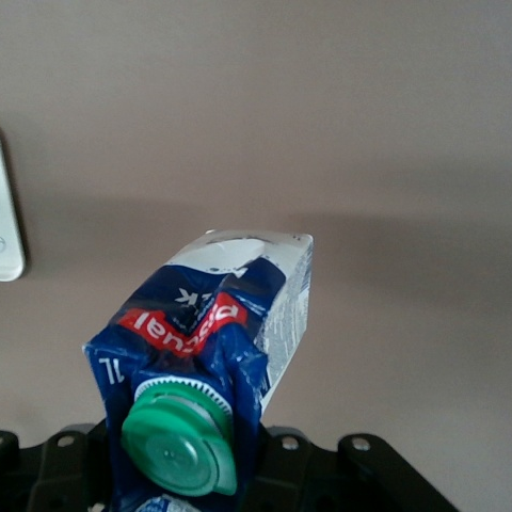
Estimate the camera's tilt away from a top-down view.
23 deg
